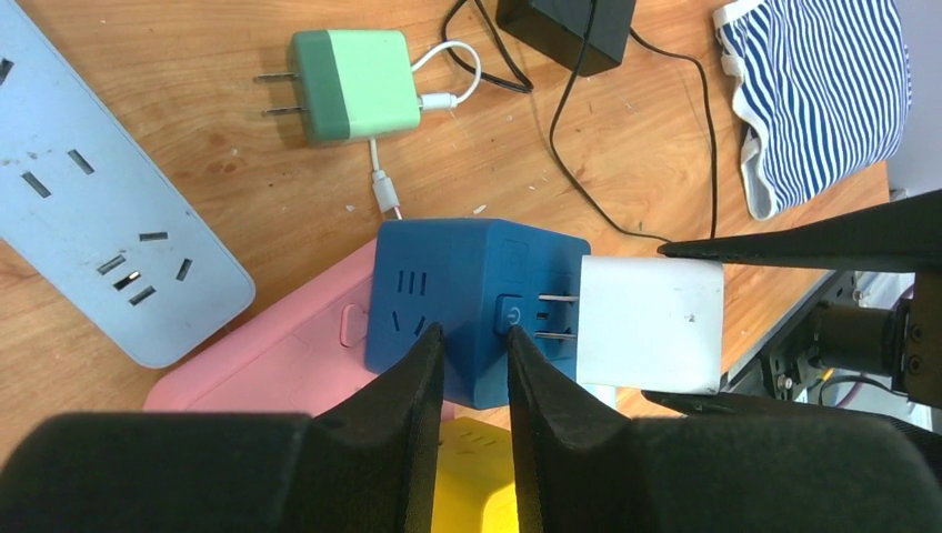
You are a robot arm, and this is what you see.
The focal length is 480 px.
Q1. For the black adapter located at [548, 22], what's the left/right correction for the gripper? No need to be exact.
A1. Best guess: 3 cm to the right.

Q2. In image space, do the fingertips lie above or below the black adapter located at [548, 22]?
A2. The fingertips appear below the black adapter located at [548, 22] in the 2D image.

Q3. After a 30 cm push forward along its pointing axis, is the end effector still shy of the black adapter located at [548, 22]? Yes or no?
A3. no

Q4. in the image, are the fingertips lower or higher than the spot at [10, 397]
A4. The fingertips are higher in the image.

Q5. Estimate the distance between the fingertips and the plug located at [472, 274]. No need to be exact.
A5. Something like 2 cm.

